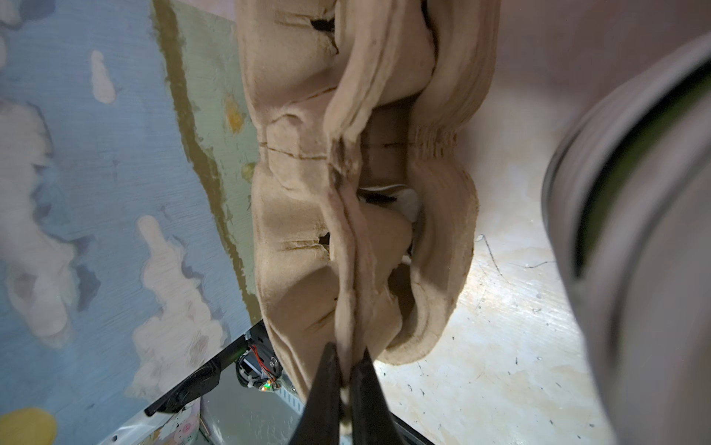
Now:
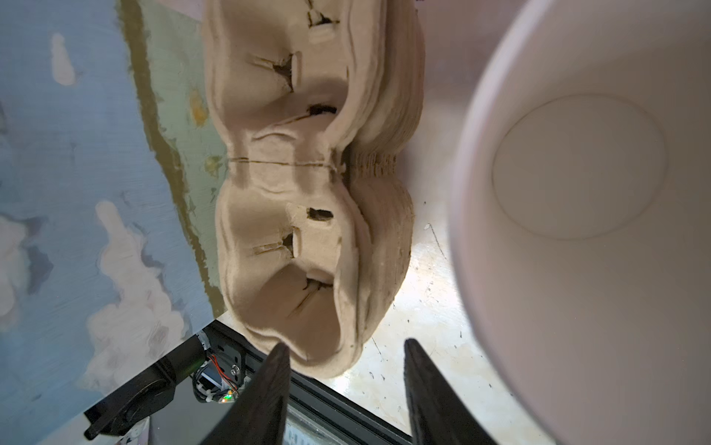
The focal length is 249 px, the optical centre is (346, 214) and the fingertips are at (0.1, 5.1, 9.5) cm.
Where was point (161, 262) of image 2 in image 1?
[200, 273]
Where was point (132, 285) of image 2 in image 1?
[174, 297]
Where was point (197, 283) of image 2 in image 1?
[235, 291]
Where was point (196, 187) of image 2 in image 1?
[233, 195]
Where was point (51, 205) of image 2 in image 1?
[96, 224]
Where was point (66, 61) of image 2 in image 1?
[105, 78]
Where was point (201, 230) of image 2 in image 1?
[239, 239]
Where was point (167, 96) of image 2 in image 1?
[204, 105]
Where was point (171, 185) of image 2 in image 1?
[209, 195]
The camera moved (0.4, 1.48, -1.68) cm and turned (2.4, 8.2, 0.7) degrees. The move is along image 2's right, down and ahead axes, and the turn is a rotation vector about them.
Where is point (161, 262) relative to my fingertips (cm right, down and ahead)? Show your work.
Match in image 1: (200, 273)
Lens distortion: small
Without the rotation = (200, 273) rotated by (-2.4, -8.2, -0.7) degrees = (146, 293)
Shift in y = 293 - 262 = 31 px
Pixels from centre = 293 - 214 = 79 px
Depth = (focal length * move down - pixels from centre * move ahead) / shift = (249 * 1.48 - 79 * (-1.68)) / 31 = (368.52 - (-132.72)) / 31 = 501.24 / 31 = 16.2 cm
Right of the camera ≈ -12.0 cm
Down from the camera ≈ 2.9 cm
Offset = (right, down, depth) - fingertips = (-12.0, 2.9, 16.2) - (0.1, 5.1, 9.5) = (-12.1, -2.2, 6.7) cm
Would closing now pinch that exact spot? no
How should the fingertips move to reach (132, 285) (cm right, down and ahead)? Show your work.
Match in image 1: (174, 297)
Lens distortion: small
Without the rotation = (174, 297) rotated by (-2.4, -8.2, -0.7) degrees = (113, 322)
Shift in y = 322 - 285 = 37 px
Pixels from centre = 322 - 214 = 108 px
Depth = (focal length * move down - pixels from centre * move ahead) / shift = (249 * 1.48 - 108 * (-1.68)) / 37 = (368.52 - (-181.44)) / 37 = 549.96 / 37 = 14.9 cm
Right of the camera ≈ -12.8 cm
Down from the camera ≈ 4.0 cm
Offset = (right, down, depth) - fingertips = (-12.8, 4.0, 14.9) - (0.1, 5.1, 9.5) = (-12.9, -1.1, 5.4) cm
Would closing now pinch that exact spot? no
